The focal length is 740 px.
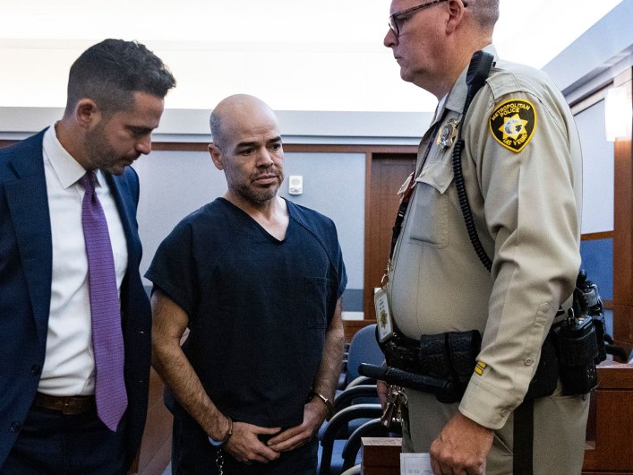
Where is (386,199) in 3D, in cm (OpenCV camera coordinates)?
(67, -37, 724)

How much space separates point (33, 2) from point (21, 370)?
5787 mm

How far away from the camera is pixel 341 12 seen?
6.53m

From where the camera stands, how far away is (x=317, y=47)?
7.16m

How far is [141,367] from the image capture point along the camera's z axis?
5.16ft

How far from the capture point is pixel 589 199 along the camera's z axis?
5.73 m

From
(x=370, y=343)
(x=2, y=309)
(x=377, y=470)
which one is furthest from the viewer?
(x=370, y=343)

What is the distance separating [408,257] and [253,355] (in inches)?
22.4

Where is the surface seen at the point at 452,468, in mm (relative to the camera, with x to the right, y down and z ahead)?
(212, 361, 1165)

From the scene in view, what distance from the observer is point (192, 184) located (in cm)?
702

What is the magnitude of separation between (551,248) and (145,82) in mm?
882

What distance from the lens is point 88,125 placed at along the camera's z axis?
149 cm

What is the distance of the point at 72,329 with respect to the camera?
4.67 feet

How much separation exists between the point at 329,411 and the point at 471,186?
85cm

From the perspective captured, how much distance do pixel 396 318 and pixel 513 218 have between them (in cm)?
32

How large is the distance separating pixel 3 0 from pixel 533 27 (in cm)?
457

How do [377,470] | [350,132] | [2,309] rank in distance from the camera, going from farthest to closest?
[350,132] → [377,470] → [2,309]

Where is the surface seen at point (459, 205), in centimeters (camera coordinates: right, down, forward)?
(25, -5, 130)

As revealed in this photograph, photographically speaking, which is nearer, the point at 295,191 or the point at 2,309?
the point at 2,309

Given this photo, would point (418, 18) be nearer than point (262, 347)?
Yes

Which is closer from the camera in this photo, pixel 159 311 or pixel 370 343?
pixel 159 311

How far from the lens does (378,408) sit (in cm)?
273

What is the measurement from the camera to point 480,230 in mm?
1284
